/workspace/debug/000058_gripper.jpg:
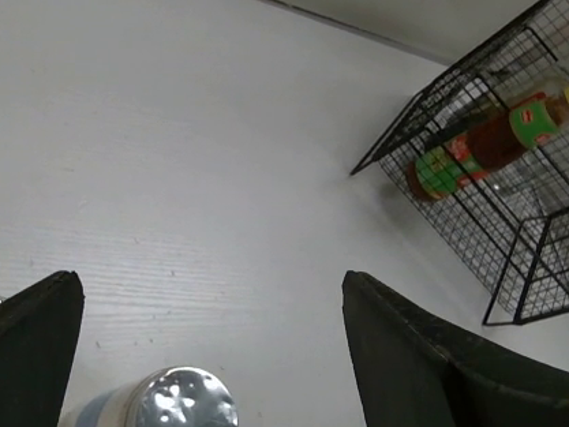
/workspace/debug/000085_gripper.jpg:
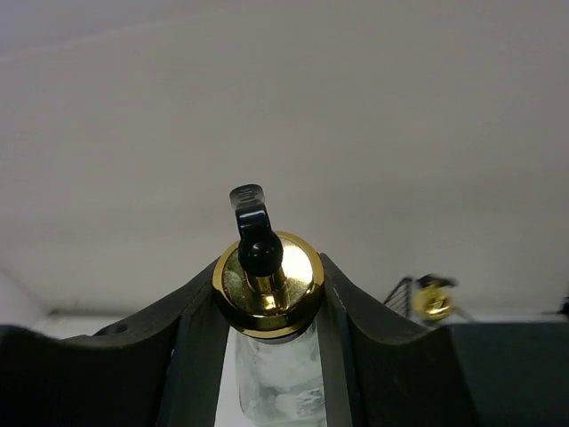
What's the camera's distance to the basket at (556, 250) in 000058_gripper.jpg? I'd say 73.0 centimeters.
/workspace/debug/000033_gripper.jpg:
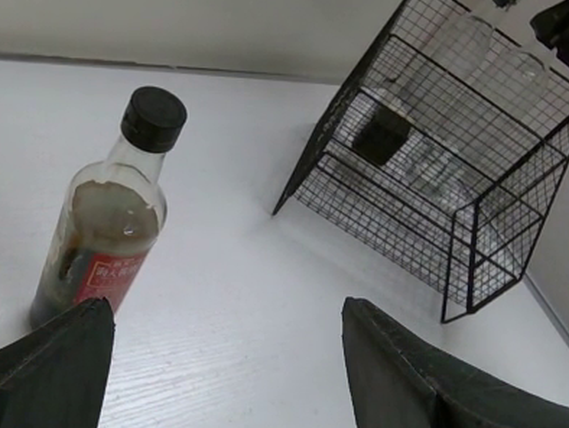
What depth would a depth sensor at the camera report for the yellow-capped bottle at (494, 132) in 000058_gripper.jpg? Somewhere near 55.6 centimeters.
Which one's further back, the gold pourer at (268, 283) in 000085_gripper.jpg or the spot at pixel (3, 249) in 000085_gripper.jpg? It's the spot at pixel (3, 249) in 000085_gripper.jpg.
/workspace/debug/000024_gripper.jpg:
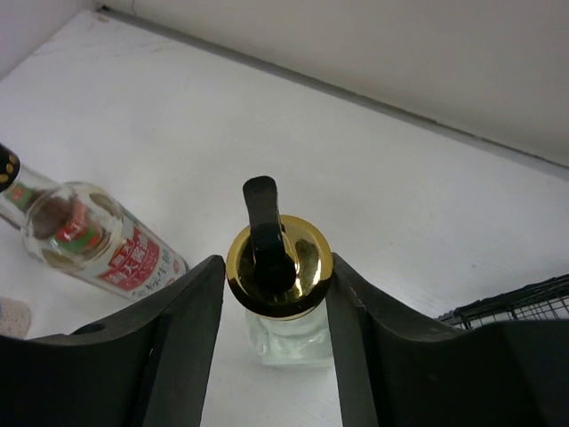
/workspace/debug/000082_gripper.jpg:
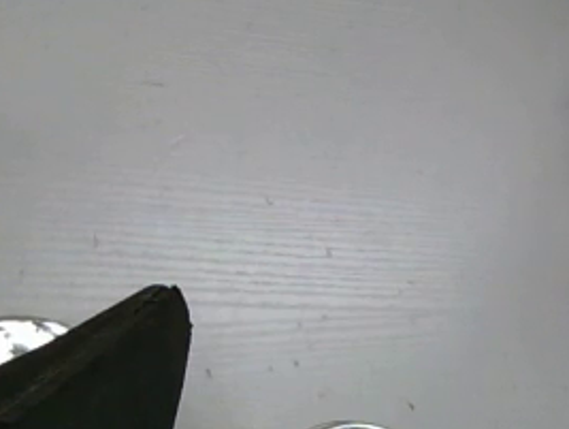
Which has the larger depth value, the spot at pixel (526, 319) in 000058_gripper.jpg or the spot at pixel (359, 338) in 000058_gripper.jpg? The spot at pixel (526, 319) in 000058_gripper.jpg, it's more distant.
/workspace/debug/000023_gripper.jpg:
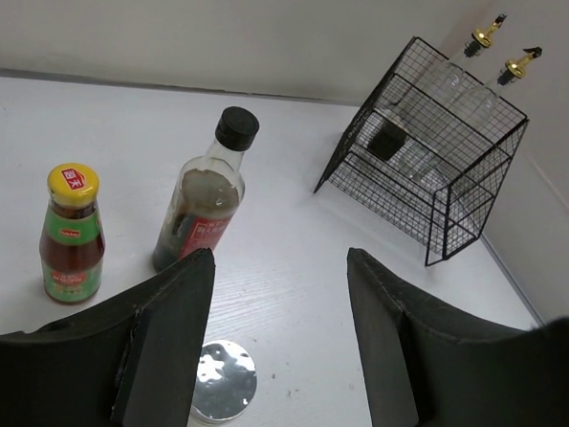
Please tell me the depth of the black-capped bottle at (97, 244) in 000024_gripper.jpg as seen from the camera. About 23.3 centimeters from the camera.
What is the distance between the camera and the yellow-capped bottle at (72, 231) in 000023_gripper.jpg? The yellow-capped bottle at (72, 231) in 000023_gripper.jpg sits about 29.8 centimeters away.
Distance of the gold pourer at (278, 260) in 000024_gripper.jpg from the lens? About 10.9 centimeters from the camera.
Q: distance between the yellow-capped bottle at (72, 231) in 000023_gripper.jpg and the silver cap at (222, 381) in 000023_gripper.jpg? It's about 16.5 centimeters.
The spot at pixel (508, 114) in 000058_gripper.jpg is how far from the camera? Estimated at 55.1 centimeters.
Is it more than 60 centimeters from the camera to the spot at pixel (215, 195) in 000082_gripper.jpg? no
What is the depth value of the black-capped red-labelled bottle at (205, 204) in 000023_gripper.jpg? Roughly 33.9 centimeters.
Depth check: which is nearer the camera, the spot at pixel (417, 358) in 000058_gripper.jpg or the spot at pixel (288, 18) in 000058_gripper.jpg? Closer: the spot at pixel (417, 358) in 000058_gripper.jpg
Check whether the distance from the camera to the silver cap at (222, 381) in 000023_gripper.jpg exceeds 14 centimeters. yes
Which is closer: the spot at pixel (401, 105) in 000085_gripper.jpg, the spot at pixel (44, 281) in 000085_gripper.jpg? The spot at pixel (401, 105) in 000085_gripper.jpg is closest.
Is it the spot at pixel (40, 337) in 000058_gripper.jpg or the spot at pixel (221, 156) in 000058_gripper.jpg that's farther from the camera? The spot at pixel (221, 156) in 000058_gripper.jpg sits farther back.
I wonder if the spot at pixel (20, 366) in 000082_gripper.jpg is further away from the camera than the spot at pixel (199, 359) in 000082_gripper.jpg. no
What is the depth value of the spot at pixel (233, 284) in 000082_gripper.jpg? It's roughly 41.5 centimeters from the lens.
